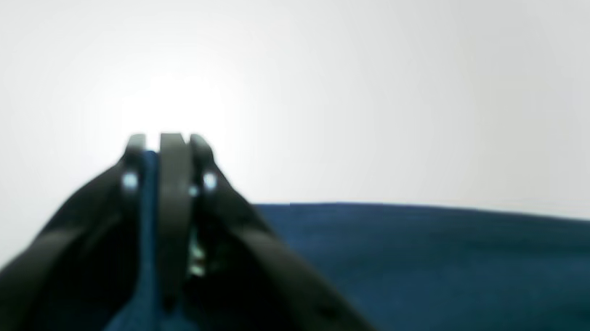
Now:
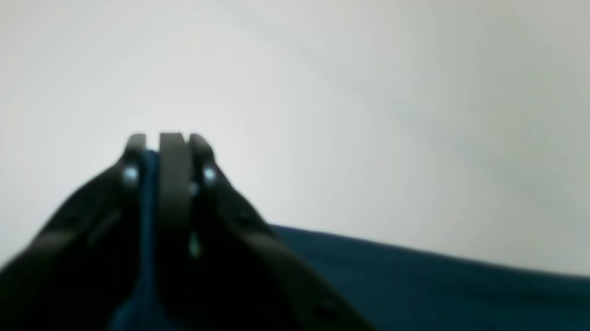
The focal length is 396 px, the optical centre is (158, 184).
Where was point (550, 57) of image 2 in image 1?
out of view
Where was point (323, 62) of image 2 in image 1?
out of view
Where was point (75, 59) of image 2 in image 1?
out of view
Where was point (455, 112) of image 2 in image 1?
out of view
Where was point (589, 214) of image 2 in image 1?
out of view
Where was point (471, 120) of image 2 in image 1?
out of view
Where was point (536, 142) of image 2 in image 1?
out of view
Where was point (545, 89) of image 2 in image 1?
out of view
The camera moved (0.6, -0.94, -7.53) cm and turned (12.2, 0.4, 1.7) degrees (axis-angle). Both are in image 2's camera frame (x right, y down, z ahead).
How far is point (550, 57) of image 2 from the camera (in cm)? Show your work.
Same point in image 1: out of view, so can't triangulate
Depth by eye ≈ 26.1 cm
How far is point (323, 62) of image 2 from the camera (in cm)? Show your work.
Same point in image 1: out of view, so can't triangulate
Depth by eye ≈ 26.5 cm
